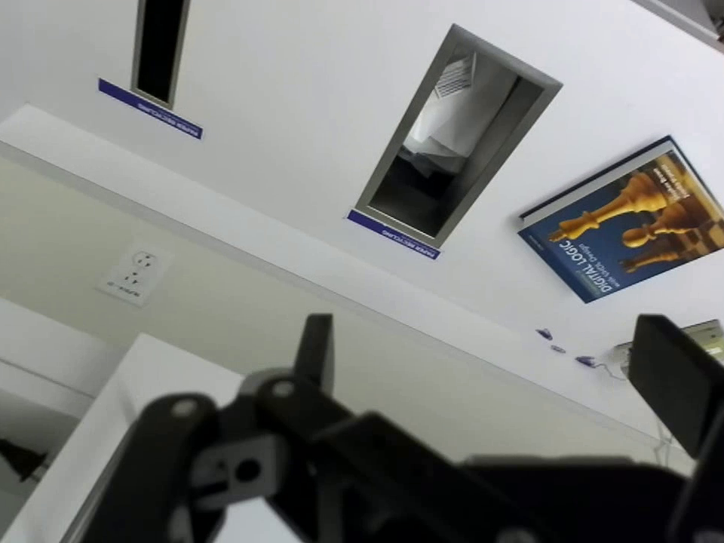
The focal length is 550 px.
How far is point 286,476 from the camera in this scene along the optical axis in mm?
117

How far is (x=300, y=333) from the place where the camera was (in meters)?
0.932

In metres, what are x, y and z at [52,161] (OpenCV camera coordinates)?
(-0.513, -0.182, 0.934)

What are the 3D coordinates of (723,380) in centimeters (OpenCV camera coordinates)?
(8.2, 2.5, 12.3)

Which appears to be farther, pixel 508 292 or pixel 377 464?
pixel 508 292

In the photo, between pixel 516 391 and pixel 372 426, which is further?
pixel 516 391

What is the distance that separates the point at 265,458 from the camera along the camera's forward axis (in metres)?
0.114

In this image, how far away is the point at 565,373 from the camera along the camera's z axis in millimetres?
1063

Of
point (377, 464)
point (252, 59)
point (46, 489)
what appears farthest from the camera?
point (252, 59)

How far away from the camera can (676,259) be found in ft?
2.621

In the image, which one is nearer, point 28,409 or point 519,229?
point 28,409

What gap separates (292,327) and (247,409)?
82.6 cm

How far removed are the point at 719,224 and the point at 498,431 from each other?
1.554ft

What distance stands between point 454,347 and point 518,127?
42.1 centimetres

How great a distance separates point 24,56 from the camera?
0.904 m

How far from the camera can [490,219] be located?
89.1 cm

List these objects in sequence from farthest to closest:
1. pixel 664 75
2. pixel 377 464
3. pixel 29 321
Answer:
pixel 664 75 → pixel 29 321 → pixel 377 464

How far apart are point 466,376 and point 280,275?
382 millimetres

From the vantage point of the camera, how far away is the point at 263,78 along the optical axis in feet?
2.698

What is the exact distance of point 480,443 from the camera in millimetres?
926

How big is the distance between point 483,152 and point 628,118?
0.219 meters

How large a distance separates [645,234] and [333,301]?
0.515 m

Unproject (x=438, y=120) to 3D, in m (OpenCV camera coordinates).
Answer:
(0.132, -0.260, 0.950)
